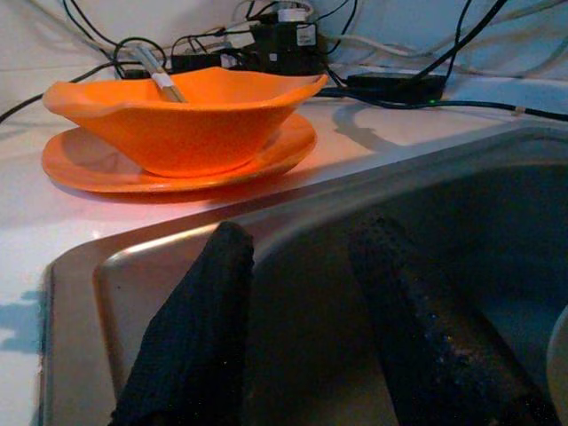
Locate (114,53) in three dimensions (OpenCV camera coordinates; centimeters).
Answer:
(-30.7, -28.8, 64.9)

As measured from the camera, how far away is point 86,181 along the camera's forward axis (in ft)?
0.78

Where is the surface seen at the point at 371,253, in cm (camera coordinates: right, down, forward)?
(2.2, 1.1, 8.7)

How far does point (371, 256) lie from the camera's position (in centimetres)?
8.6

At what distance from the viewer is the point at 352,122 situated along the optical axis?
39.9cm

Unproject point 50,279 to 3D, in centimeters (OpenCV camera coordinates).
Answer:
(-10.1, 3.0, 15.5)

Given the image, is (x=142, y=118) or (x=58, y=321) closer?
(x=58, y=321)

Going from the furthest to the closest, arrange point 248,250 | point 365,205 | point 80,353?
point 365,205 > point 80,353 > point 248,250

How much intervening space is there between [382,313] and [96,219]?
185 mm

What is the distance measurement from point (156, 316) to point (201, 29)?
31.28 inches

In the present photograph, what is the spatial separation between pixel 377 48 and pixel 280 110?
428 mm

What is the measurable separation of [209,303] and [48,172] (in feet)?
0.77

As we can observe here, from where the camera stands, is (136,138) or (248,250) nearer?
(248,250)

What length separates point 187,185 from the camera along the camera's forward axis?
207 mm

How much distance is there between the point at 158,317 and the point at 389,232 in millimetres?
56

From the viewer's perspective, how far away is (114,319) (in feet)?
0.43

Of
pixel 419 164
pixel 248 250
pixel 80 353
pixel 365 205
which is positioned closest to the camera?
pixel 248 250

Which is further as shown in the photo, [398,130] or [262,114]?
[398,130]

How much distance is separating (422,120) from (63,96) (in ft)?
1.13

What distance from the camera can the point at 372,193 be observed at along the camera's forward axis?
23.6 cm

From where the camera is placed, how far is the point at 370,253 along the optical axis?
3.43 inches

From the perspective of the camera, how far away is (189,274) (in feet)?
0.26

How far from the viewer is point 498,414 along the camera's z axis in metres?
0.05
